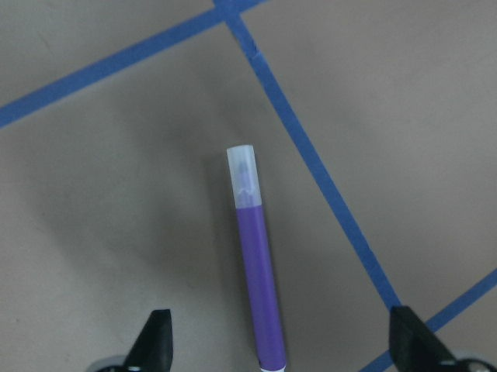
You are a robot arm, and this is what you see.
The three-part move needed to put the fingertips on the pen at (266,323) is 0.3 cm left, 2.7 cm down and 4.6 cm forward.
